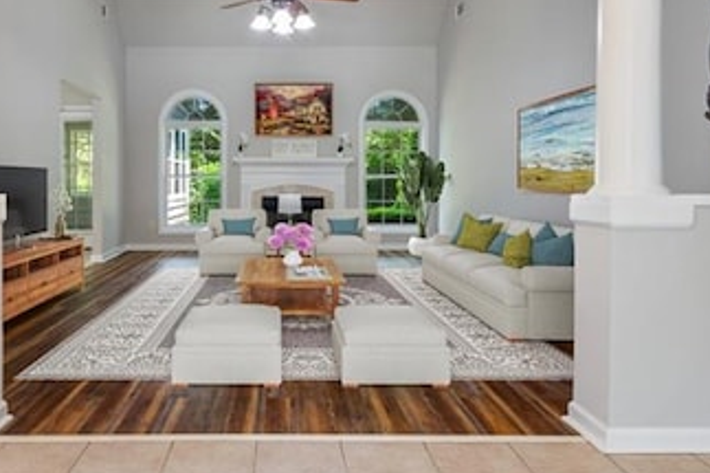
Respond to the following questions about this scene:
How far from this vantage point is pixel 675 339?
9.85ft

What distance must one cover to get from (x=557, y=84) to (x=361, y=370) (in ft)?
11.1

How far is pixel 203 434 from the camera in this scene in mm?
2954

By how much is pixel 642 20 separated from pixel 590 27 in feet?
7.87

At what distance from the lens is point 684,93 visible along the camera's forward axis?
4.43 m

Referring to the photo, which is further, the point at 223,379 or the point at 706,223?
the point at 223,379

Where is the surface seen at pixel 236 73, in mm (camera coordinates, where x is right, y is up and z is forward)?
(-1836, 2504, 9778)

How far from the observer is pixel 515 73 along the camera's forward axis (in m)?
6.77

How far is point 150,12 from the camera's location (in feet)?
29.1

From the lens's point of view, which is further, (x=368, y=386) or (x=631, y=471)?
(x=368, y=386)

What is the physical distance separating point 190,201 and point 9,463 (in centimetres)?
773

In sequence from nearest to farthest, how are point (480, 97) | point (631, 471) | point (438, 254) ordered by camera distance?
point (631, 471) < point (438, 254) < point (480, 97)

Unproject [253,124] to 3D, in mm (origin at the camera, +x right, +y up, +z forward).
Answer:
(-1572, 1733, 9878)

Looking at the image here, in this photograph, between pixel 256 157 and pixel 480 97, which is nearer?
pixel 480 97

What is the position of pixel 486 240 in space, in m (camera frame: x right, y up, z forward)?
(1.20, -0.02, 6.38)

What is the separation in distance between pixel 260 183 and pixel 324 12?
2693mm

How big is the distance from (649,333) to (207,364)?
7.00 feet

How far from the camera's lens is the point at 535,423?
327cm

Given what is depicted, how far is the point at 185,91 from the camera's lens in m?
9.72

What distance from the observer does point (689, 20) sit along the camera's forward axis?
4.33 meters

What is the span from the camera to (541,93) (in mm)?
6098

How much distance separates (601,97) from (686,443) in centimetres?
151

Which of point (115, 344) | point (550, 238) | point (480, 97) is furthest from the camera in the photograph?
point (480, 97)
